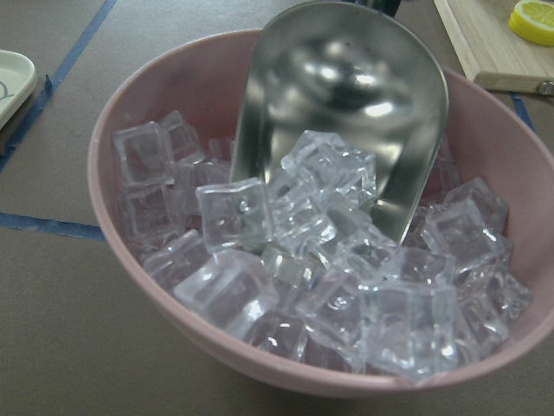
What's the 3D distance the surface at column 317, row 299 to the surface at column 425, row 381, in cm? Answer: About 4.6 centimeters.
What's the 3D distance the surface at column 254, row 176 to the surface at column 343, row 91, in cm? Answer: About 6.7 centimeters.
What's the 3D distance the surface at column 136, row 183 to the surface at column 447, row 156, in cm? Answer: About 16.9 centimeters.
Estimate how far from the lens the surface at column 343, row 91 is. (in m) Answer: About 0.215 meters.
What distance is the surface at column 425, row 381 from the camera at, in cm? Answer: About 12.1 centimeters.
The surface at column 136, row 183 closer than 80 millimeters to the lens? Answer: No.
